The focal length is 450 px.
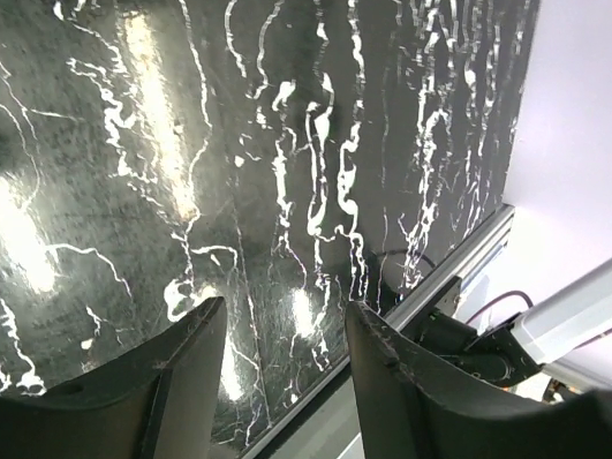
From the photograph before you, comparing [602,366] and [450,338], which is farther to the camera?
[602,366]

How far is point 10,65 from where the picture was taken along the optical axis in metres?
0.174

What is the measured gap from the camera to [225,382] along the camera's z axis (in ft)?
1.106

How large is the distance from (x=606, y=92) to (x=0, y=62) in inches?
27.75

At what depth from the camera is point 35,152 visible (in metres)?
0.189

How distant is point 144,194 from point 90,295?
0.198ft

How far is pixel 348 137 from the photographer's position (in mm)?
359

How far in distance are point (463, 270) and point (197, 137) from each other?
1.750ft

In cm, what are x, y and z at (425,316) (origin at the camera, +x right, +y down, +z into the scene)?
(16.1, 11.8, 60.6)

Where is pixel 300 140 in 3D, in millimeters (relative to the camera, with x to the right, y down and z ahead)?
(-4, -62, 316)

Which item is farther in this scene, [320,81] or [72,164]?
[320,81]

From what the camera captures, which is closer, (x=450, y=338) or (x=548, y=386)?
(x=450, y=338)

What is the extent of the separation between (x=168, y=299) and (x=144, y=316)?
1.8 cm

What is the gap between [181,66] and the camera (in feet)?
0.754

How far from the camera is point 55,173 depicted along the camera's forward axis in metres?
0.198

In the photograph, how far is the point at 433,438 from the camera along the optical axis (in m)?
0.060

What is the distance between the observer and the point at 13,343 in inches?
8.10

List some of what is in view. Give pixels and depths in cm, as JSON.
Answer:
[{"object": "metal rail", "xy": [462, 273], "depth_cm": 67.7}]
